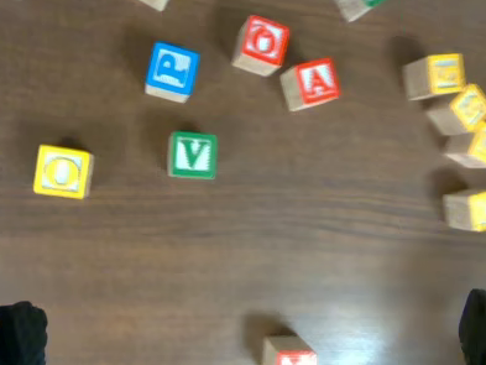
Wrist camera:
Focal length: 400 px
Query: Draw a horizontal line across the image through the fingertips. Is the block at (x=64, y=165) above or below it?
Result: above
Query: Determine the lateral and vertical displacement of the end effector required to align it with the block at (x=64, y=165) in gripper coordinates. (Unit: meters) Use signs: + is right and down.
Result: (-0.112, 0.032)
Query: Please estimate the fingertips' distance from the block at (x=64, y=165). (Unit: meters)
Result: 0.200
